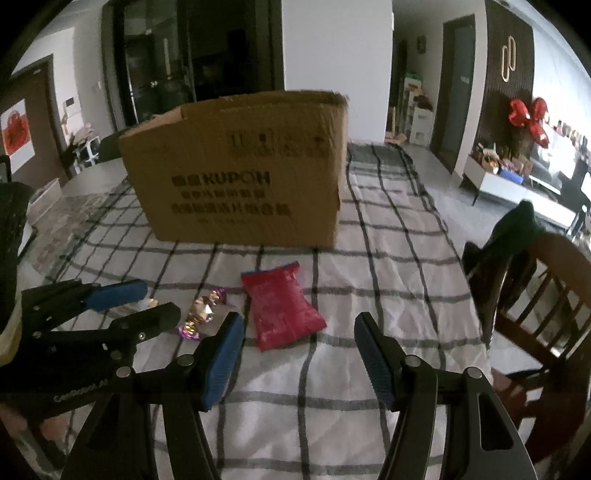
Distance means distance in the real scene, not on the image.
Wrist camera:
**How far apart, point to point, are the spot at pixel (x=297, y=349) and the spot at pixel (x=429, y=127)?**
140.2 inches

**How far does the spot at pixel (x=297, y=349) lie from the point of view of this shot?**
6.6 inches

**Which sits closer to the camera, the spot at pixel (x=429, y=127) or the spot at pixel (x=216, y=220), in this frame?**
the spot at pixel (x=216, y=220)

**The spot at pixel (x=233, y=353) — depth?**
3.6 inches

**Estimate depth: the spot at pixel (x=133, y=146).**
6.4 inches

